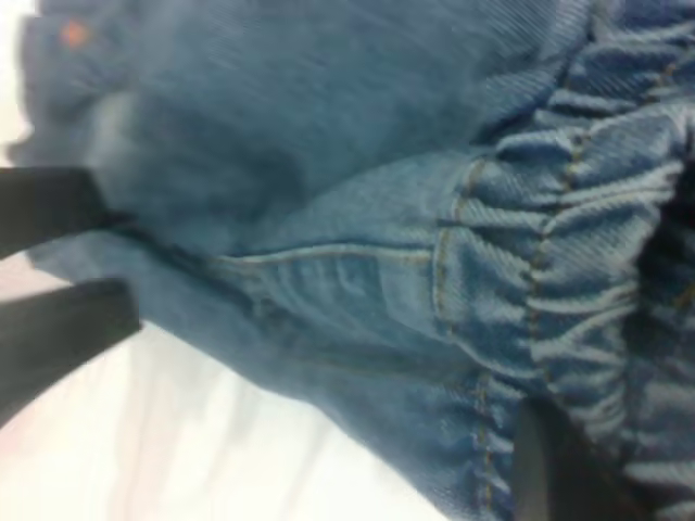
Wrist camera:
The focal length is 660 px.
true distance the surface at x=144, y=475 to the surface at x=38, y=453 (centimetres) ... 18.1
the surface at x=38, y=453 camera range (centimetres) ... 54.3
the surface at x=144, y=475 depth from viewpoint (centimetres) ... 41.4
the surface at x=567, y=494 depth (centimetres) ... 9.1
